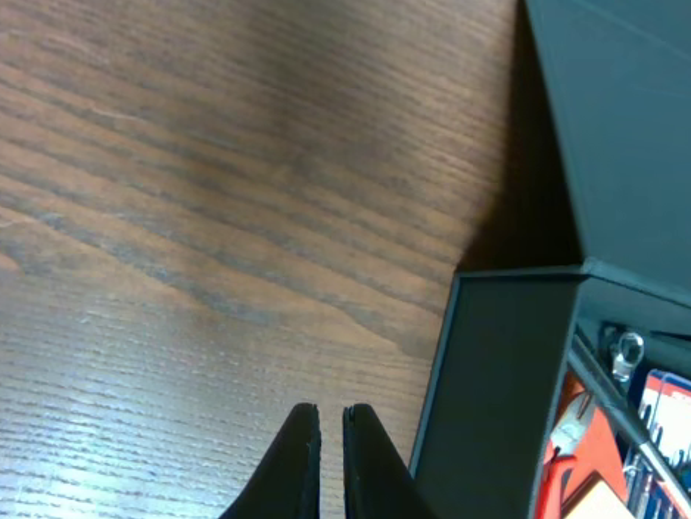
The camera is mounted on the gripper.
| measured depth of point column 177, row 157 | 8 inches |
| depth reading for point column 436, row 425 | 8 inches |
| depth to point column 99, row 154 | 7 inches |
